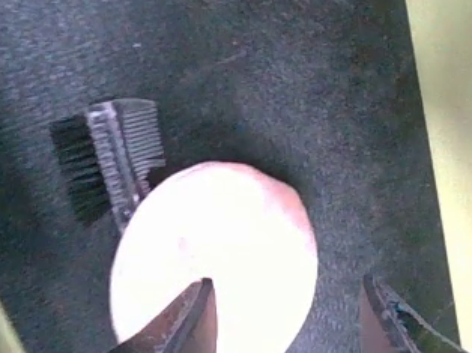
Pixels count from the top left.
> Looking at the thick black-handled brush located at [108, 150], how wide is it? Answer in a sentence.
It's about 24 mm across.
